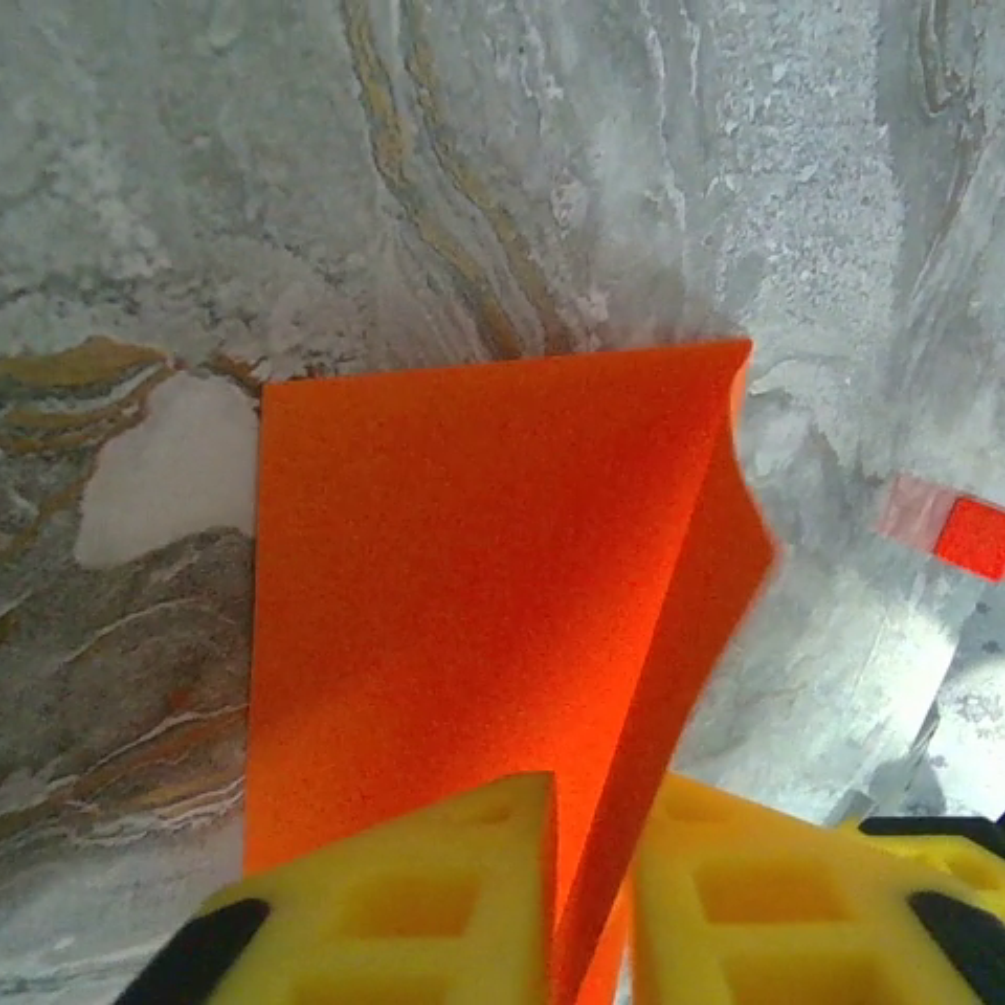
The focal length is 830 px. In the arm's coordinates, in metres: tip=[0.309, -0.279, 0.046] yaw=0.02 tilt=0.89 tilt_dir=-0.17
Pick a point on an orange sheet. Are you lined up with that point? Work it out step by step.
Orange sheet: pixel (516, 553)
Going straight down, the gripper lands at: (416, 693)
Gap right in the picture ≈ 0.018 m
Gap up in the picture ≈ 0.013 m
Picture right, in the arm's axes = (cos(yaw), sin(yaw)) = (cos(0.02), sin(0.02)) = (1.000, 0.020)
Picture up, in the arm's axes = (-sin(yaw), cos(yaw)) = (-0.020, 1.000)
Move = gap right * picture right + gap up * picture up = 0.018 * (1.000, 0.020) + 0.013 * (-0.020, 1.000) = (0.018, 0.013) m
Target = tip + move = (0.309, -0.279) + (0.018, 0.013) = (0.327, -0.266) m
Length of the move = sqrt(0.018^2 + 0.013^2) = 0.022 m
Lined up (within 0.02 m)? 0.022 >= 0.02, so no
